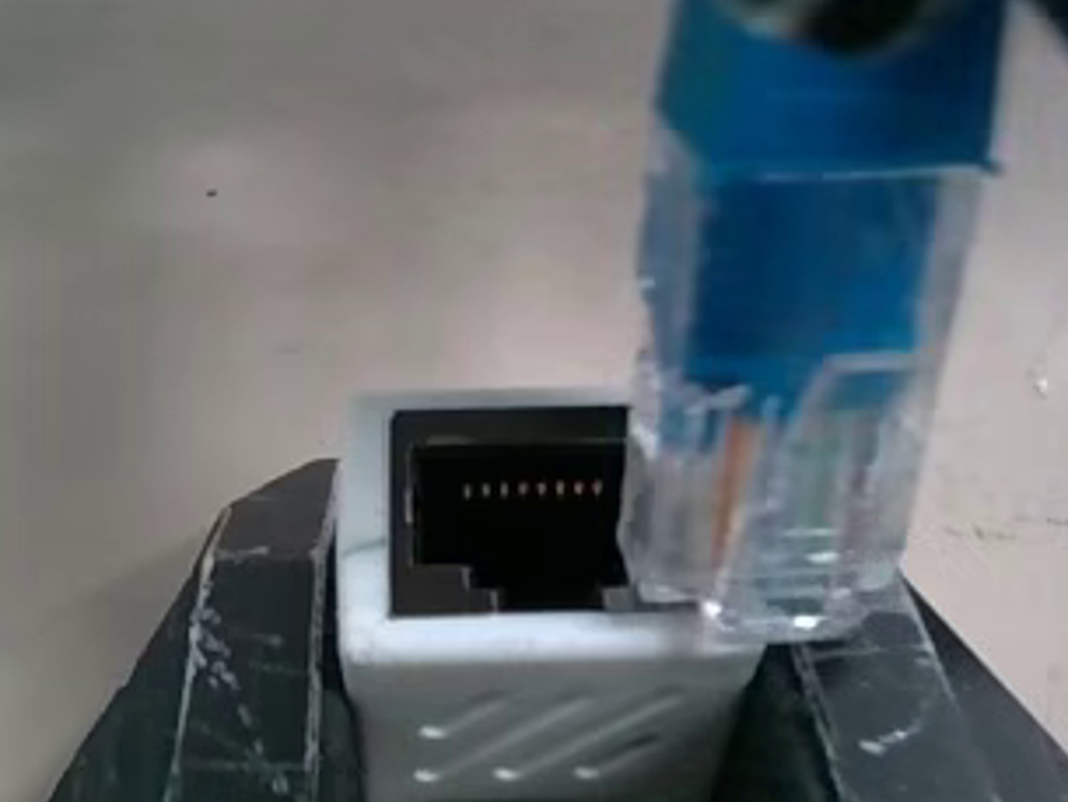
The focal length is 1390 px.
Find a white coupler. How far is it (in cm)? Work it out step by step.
Position in the image: (530, 688)
Endpoints: (341, 670), (754, 670)
Apparent size = 754 - 341 = 413 px
Actual size ≈ 2.0 cm
Depth = focal length × actual size / apparent size = 1390 × 2.0 / 413 = 6.7 cm
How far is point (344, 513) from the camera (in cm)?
7.6
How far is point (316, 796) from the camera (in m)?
0.06
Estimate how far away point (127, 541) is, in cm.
10.8
